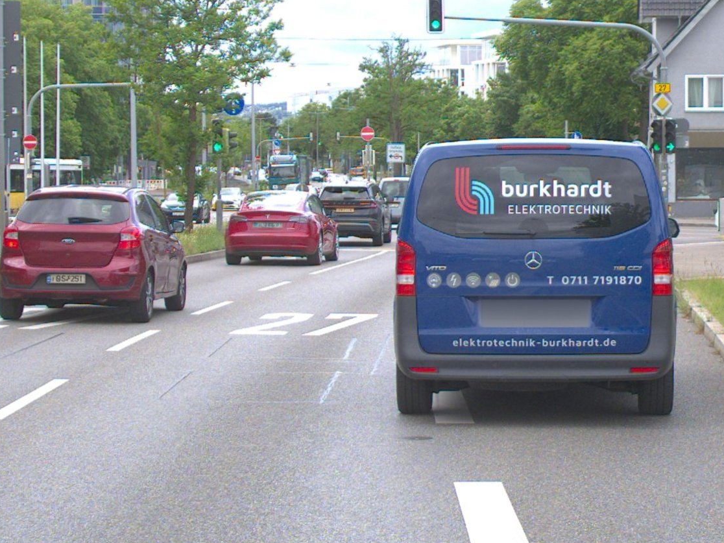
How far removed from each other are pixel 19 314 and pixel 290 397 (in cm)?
834

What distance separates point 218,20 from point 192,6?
781mm

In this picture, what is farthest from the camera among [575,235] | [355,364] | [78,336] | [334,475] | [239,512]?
[78,336]

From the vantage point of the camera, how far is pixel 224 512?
35.1 feet

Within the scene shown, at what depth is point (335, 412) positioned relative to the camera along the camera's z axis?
15462 millimetres

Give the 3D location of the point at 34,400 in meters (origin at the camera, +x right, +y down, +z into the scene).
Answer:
(-2.31, 0.90, 15.78)

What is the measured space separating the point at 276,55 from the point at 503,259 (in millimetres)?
37836

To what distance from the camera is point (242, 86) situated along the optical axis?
49.4m

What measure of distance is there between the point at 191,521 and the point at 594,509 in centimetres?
193

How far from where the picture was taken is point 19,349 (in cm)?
2022

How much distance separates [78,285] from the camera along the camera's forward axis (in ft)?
78.1

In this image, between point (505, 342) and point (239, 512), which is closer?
point (239, 512)

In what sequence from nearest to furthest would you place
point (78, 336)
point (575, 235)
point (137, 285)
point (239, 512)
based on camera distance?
point (239, 512) → point (575, 235) → point (78, 336) → point (137, 285)

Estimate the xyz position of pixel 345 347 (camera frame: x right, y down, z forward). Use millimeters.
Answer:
(-160, 720, 21292)

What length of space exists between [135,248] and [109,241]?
31cm

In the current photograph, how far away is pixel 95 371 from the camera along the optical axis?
18.3 metres

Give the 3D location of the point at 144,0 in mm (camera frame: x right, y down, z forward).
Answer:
(-4975, -6147, 50899)

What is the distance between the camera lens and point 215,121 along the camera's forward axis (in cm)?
4990

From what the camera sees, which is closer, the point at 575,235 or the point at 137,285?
the point at 575,235

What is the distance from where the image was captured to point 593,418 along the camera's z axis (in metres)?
14.5

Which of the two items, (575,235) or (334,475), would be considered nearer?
(334,475)

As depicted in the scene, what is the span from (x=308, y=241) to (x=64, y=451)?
2877 centimetres

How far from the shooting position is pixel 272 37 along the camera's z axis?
50629 mm
